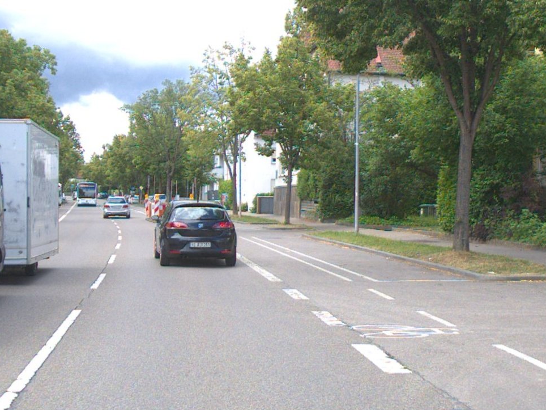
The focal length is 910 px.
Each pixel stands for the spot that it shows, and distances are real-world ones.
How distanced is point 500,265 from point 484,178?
954cm

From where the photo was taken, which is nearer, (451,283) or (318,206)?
(451,283)

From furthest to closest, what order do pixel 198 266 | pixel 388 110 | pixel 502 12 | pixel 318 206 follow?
pixel 318 206 → pixel 388 110 → pixel 198 266 → pixel 502 12

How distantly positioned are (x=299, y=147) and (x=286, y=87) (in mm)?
4456

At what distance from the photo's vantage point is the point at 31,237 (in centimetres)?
1622

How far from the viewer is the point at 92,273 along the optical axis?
753 inches

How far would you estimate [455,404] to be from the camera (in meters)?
6.92

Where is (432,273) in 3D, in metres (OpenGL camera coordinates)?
(3.32, -1.35, -19.05)

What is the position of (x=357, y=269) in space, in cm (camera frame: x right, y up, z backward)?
(189, -138, -2048)

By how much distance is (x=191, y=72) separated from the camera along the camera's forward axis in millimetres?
63182

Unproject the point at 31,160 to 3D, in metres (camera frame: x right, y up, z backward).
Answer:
(-4.29, 0.75, -16.23)

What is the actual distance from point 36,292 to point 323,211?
1489 inches

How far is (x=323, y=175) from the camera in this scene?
52.7 m

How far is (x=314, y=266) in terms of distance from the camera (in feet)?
70.2

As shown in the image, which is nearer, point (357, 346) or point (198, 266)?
point (357, 346)

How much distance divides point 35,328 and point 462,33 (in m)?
12.0

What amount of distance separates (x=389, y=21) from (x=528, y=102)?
1123 cm

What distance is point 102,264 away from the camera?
21.6 meters

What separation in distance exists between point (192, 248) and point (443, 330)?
30.3 feet

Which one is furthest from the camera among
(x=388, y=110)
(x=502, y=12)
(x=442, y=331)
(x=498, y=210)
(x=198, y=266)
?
(x=388, y=110)

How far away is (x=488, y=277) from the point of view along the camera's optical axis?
17369 mm

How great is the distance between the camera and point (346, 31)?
902 inches
